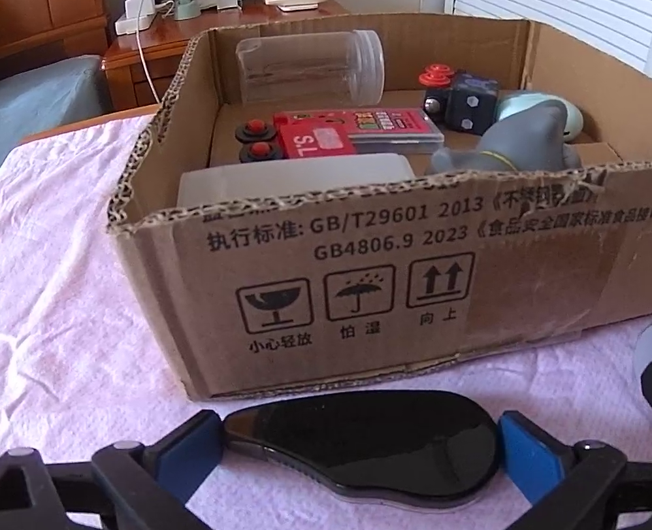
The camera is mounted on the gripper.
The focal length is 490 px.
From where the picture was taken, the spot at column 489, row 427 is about 13 cm away.
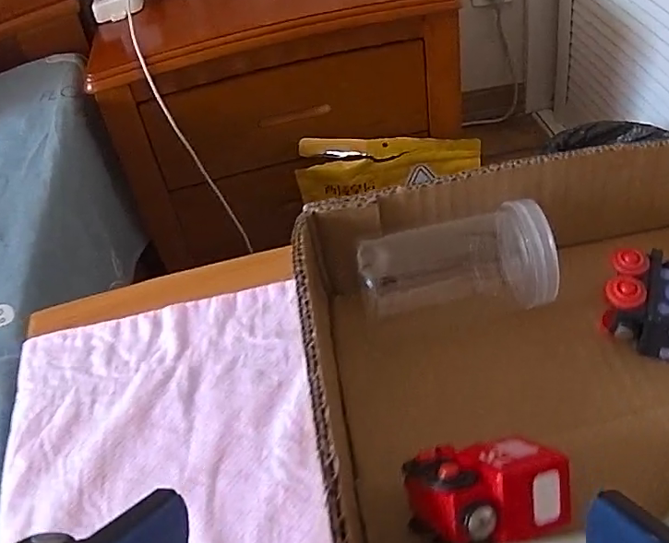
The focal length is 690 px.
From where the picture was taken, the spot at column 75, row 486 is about 31 cm away.
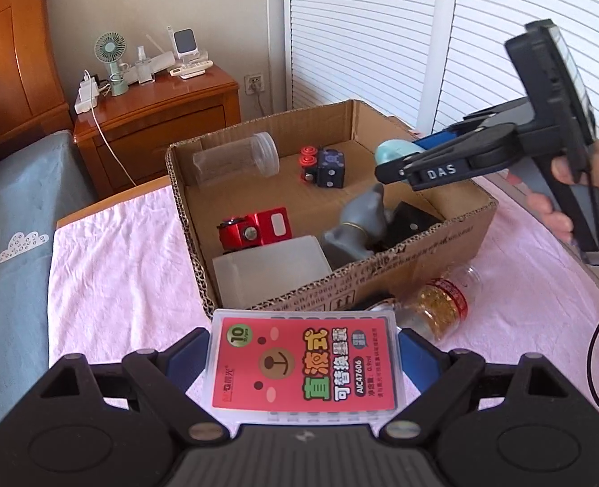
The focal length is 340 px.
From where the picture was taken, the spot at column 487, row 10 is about 42 cm away.
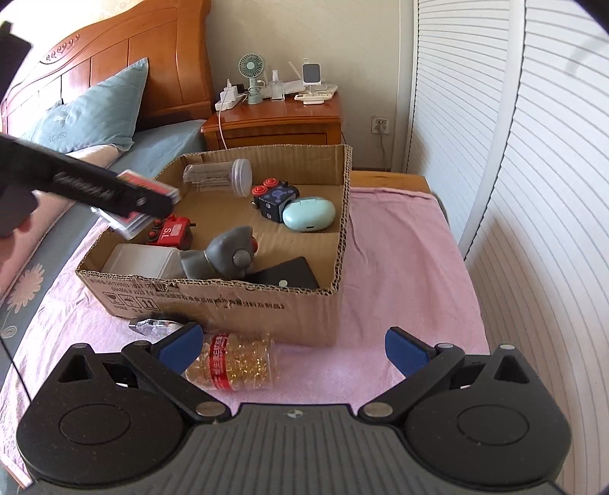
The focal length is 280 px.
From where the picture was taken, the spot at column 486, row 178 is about 47 cm away.
